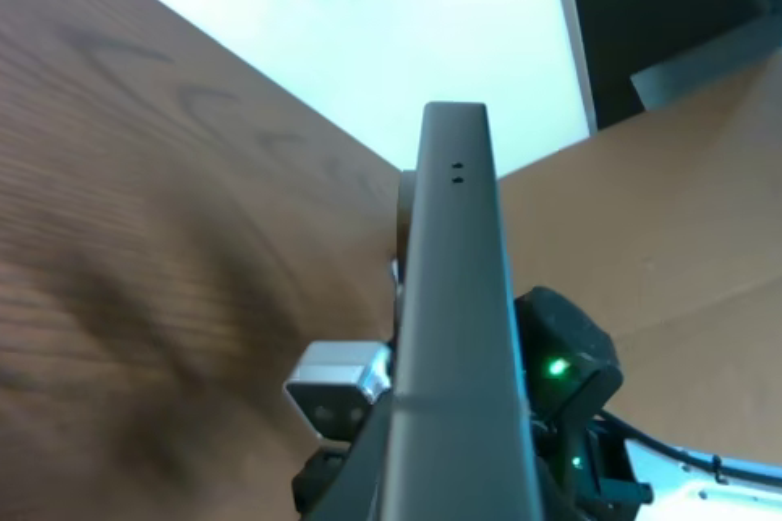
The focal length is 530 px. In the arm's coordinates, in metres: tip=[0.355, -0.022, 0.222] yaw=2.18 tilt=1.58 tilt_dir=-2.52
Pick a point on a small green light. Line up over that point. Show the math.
Small green light: pixel (557, 368)
Going straight down, the gripper lands: left of the image
Offset right in the image ≈ 0.117 m
Offset up in the image ≈ 0.140 m
Image right, in the arm's axes = (cos(yaw), sin(yaw)) = (cos(2.18), sin(2.18)) = (-0.572, 0.820)
Image up, in the arm's axes = (-sin(yaw), cos(yaw)) = (-0.820, -0.572)
Move = offset right × image right + offset up × image up = 0.117 × (-0.572, 0.820) + 0.140 × (-0.820, -0.572) = (-0.182, 0.016) m
New position = tip + move = (0.355, -0.022) + (-0.182, 0.016) = (0.173, -0.006) m
Distance to move = √((-0.182)² + 0.016²) = 0.183 m
Lined up before moving (within 0.02 m)? 0.183 ≥ 0.02, so no
